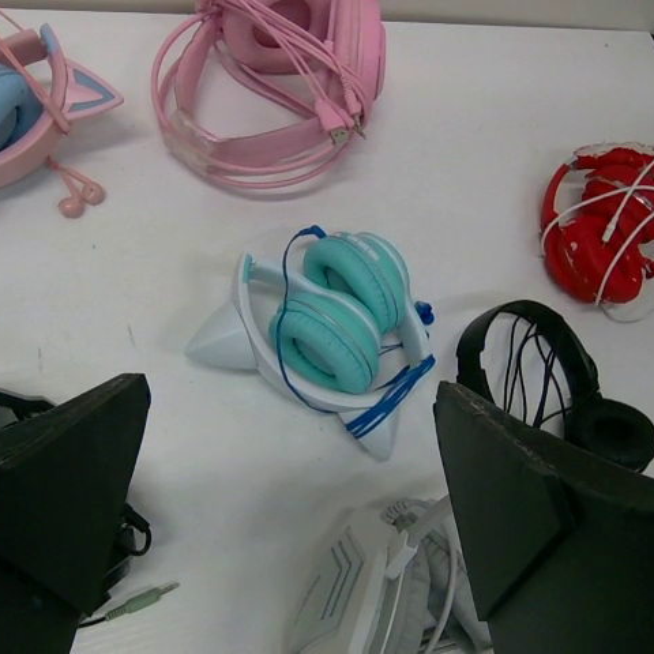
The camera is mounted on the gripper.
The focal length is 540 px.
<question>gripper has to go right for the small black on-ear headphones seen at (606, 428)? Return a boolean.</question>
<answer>true</answer>
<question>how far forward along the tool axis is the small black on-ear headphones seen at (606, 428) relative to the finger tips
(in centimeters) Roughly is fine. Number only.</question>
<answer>14</answer>
